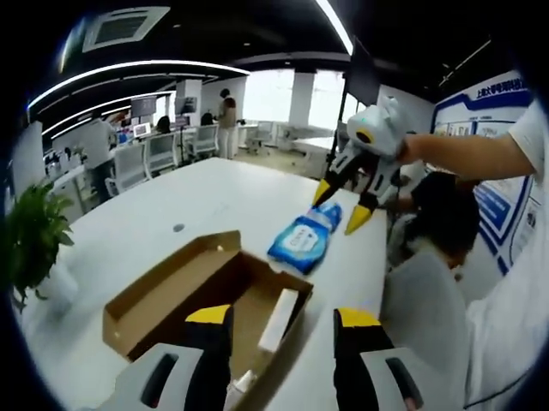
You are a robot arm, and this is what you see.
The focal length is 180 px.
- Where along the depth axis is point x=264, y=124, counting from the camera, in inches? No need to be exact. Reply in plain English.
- The distance from the camera to point x=264, y=124 is 164 inches.
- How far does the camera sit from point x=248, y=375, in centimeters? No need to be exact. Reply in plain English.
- The distance between the lens and point x=248, y=375 is 20 centimeters.
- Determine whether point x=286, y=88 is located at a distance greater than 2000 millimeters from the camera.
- Yes
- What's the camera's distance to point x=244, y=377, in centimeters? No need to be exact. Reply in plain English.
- From the viewpoint of this photo, point x=244, y=377 is 20 centimeters away.
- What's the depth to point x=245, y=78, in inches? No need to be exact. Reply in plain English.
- From the viewpoint of this photo, point x=245, y=78 is 162 inches away.
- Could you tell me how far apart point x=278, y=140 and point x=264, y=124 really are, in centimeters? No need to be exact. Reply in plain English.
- Measured point to point, point x=278, y=140 and point x=264, y=124 are 65 centimeters apart.
